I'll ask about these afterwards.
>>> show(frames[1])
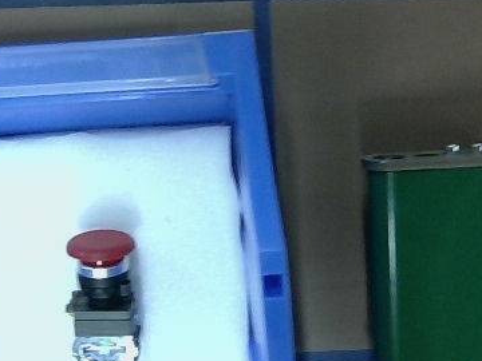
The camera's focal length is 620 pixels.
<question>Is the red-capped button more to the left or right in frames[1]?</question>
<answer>left</answer>
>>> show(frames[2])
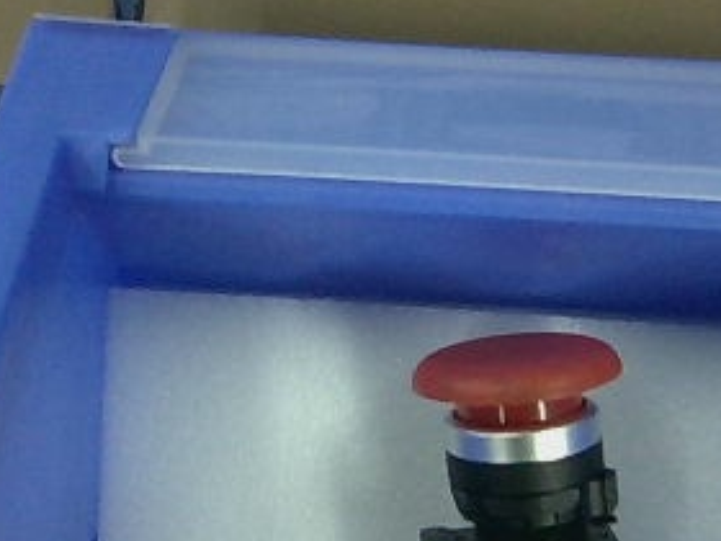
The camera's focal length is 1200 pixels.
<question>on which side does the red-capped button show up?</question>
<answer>right</answer>
